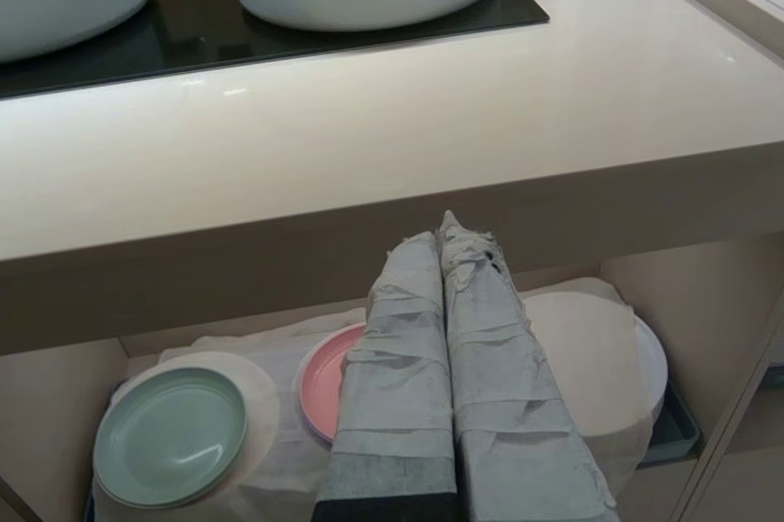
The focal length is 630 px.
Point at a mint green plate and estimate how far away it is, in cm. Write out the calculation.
Pixel: (171, 437)
Edges: (97, 437), (244, 437)
Size in pixels = 244 - 97 = 147 px
Physical size ≈ 18.5 cm
Depth = focal length × physical size / size in pixels = 630 × 18.5 / 147 = 79.3 cm
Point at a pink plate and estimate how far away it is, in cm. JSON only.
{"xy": [322, 364], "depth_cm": 84.2}
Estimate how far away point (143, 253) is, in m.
0.437
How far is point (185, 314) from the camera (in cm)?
48.4
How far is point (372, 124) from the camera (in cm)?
51.7
